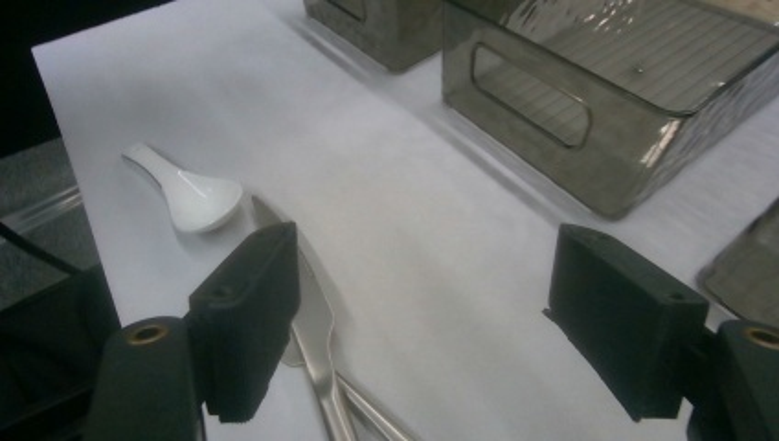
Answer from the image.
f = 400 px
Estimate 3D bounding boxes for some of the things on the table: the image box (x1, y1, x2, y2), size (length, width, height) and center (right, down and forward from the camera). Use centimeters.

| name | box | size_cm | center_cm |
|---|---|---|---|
| white soup spoon | [123, 143, 243, 233] | [11.3, 4.0, 1.6] | [-14.0, -1.9, 25.4] |

